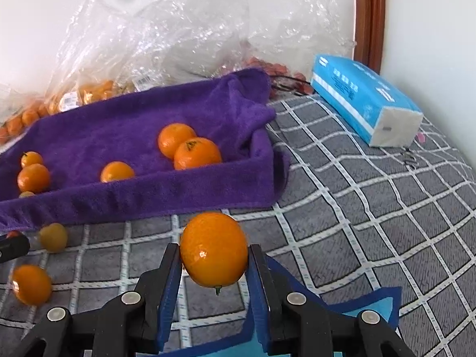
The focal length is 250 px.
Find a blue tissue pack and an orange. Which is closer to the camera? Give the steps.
Blue tissue pack: at (383, 116), depth: about 20.9 cm
Orange: at (212, 242), depth: about 10.4 cm
Depths: 10.4 < 20.9
Closer to the camera: orange
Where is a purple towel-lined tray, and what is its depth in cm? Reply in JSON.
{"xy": [225, 110], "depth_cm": 30.9}
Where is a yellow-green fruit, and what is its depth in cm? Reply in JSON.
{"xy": [52, 236], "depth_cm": 17.8}
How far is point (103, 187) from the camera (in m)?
0.19
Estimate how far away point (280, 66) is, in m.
0.38
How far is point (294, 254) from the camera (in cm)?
16.4
